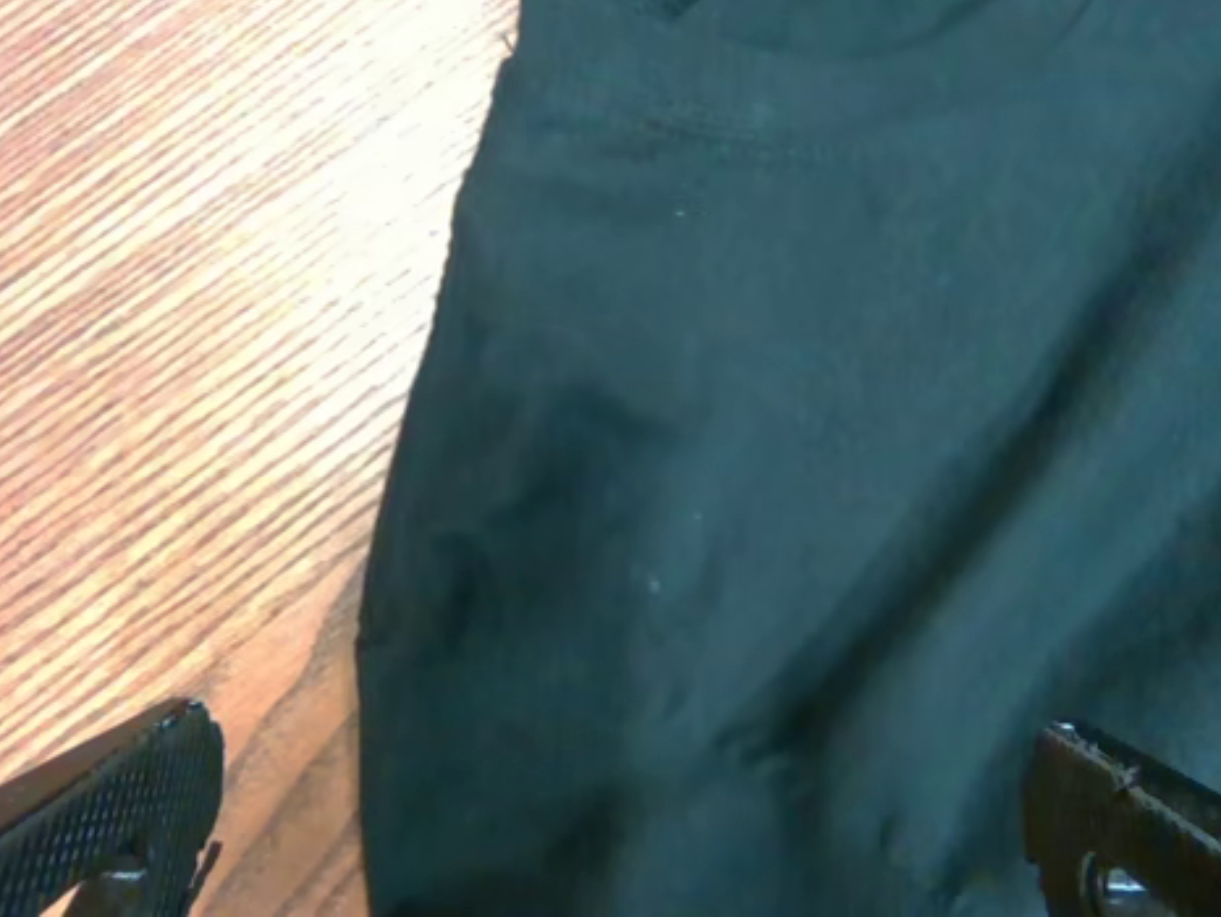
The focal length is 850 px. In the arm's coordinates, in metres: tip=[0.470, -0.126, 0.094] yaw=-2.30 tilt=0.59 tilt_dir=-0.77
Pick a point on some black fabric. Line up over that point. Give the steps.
Black fabric: at (931, 441)
Spot straight below the gripper: (613, 654)
Offset right in the picture: about 0.075 m
Offset up in the picture: about 0.051 m
Picture right, in the arm's axes = (cos(yaw), sin(yaw)) = (cos(-2.30), sin(-2.30)) = (-0.666, -0.746)
Picture up, in the arm's axes = (-sin(yaw), cos(yaw)) = (0.746, -0.666)
Move = offset right * picture right + offset up * picture up = 0.075 * (-0.666, -0.746) + 0.051 * (0.746, -0.666) = (-0.012, -0.090) m
Goal = tip + move = (0.470, -0.126) + (-0.012, -0.090) = (0.458, -0.216) m
Length of the move = sqrt((-0.012)^2 + (-0.090)^2) = 0.091 m
Lined up to begin with (within 0.02 m)? 0.091 >= 0.02, so no
